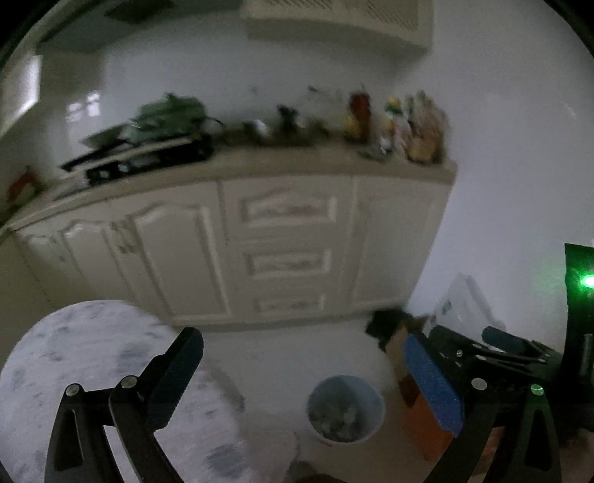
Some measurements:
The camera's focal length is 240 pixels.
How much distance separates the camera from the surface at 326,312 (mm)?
~1151 millimeters.
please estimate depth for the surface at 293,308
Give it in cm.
~110.3 centimeters.
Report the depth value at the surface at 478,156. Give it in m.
~0.649 meters.
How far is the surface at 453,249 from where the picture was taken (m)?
~0.835 meters.
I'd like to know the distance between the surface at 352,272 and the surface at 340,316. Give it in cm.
~31.9 centimeters.
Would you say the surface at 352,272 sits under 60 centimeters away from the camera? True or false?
False.
